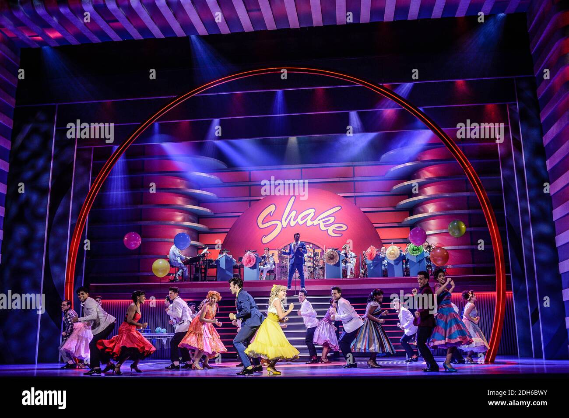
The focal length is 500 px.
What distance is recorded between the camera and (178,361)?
920 cm

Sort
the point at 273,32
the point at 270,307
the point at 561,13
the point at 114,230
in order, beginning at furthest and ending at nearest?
the point at 114,230, the point at 273,32, the point at 561,13, the point at 270,307

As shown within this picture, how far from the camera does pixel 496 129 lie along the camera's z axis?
1237 cm

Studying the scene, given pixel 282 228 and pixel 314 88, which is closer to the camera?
pixel 314 88

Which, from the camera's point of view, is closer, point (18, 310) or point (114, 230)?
point (18, 310)

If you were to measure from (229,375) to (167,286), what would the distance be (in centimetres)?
730

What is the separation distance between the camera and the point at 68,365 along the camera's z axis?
9.44 m

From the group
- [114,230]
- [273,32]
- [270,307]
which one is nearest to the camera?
[270,307]

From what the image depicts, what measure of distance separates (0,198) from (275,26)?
24.0 ft

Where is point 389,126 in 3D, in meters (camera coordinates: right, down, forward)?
(2.71, -2.13, 12.80)

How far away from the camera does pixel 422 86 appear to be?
11602 mm

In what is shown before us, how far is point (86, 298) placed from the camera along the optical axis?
8.37 m

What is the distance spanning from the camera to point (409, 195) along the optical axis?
1764 centimetres

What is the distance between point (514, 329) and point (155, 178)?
38.5 ft

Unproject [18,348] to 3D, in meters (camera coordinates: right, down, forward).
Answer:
(-6.21, 3.26, 11.57)

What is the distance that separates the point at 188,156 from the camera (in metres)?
16.6

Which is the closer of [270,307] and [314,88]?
[270,307]

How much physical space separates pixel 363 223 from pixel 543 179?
6572 millimetres

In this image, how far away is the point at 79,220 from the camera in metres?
9.93

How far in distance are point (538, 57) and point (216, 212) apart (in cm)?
1170

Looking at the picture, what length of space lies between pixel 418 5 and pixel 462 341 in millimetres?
6789

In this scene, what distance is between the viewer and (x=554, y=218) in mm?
10289

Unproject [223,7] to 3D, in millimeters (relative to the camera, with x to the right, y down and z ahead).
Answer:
(-1295, -4241, 10438)
